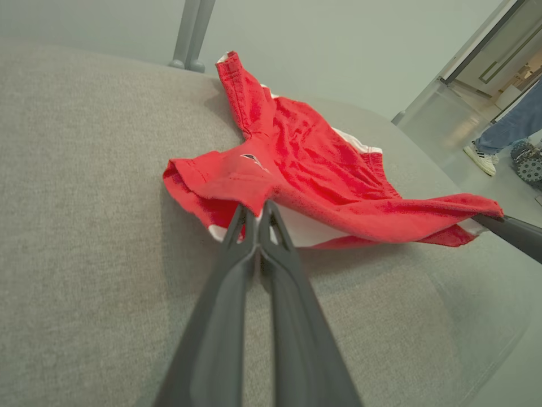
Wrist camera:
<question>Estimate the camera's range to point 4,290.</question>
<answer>4.9 inches</answer>
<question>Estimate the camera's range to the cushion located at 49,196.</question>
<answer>6.3 inches</answer>
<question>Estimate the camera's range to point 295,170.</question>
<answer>11.6 inches</answer>
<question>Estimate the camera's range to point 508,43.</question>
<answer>131.7 inches</answer>
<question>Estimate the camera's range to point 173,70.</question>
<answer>13.8 inches</answer>
